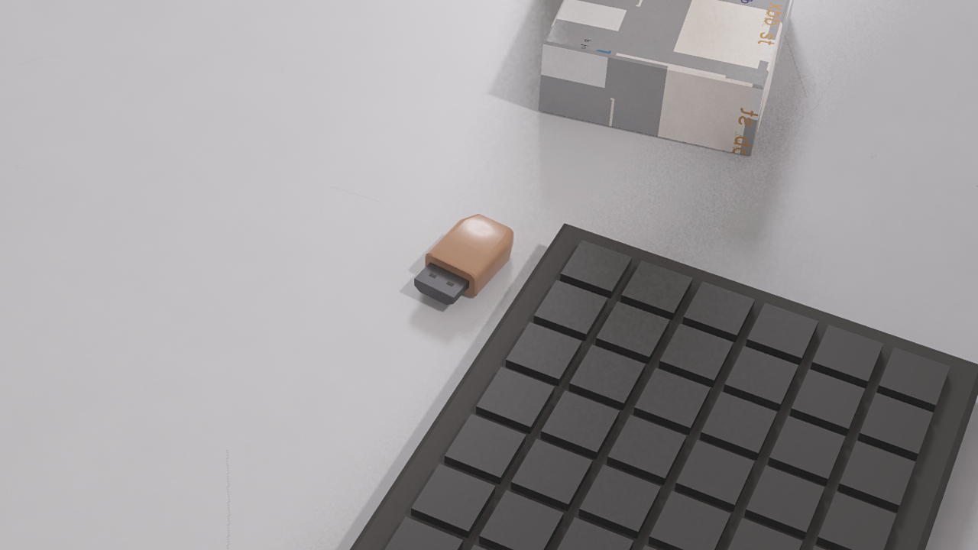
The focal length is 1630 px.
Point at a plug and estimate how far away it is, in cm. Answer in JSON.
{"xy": [465, 259], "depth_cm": 48.5}
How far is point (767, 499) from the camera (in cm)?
41.6
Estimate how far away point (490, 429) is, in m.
0.429
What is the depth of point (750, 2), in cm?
55.2
